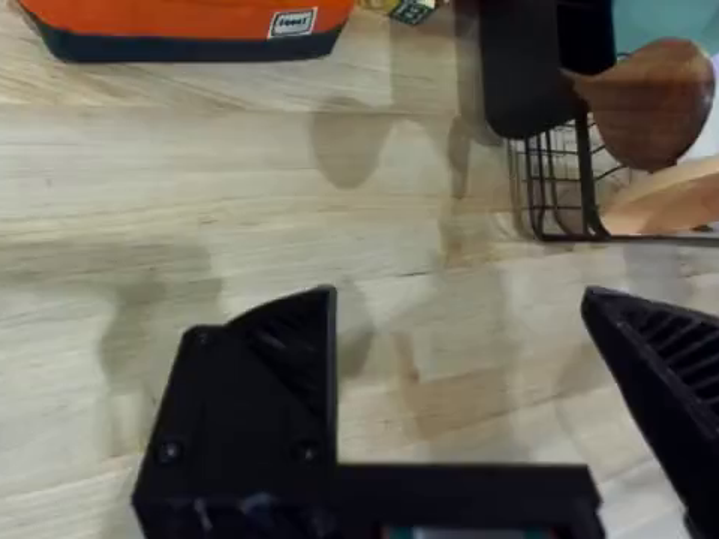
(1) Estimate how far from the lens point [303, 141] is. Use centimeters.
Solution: 43.2 cm
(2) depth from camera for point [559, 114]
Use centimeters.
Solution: 42.7 cm
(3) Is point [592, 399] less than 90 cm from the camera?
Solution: Yes
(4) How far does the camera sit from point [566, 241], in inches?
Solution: 21.5 in
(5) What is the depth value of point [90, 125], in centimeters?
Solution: 35.9 cm
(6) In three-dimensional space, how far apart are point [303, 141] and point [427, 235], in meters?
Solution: 0.134 m
